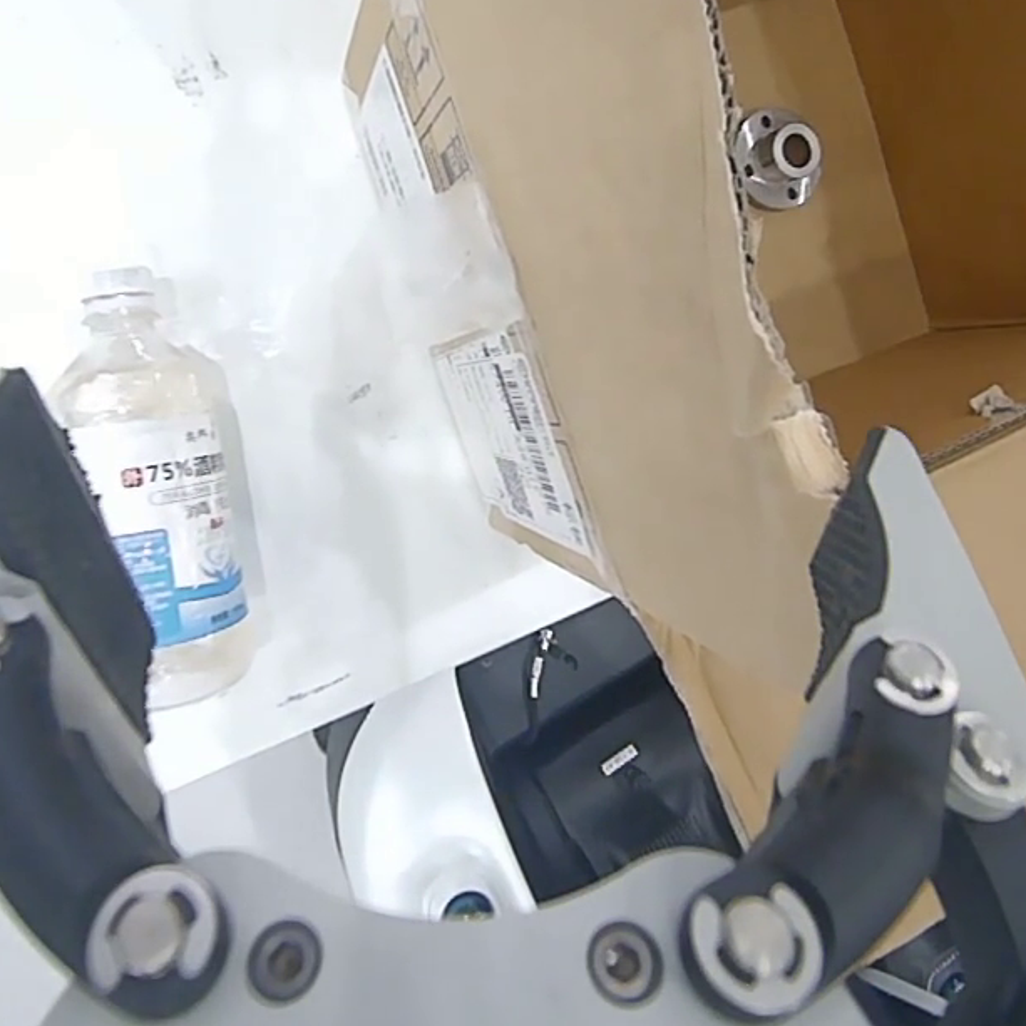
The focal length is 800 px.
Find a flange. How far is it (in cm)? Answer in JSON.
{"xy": [779, 158], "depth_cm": 42.8}
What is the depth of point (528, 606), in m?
0.418
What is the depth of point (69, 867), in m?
0.065
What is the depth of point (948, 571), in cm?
9.8
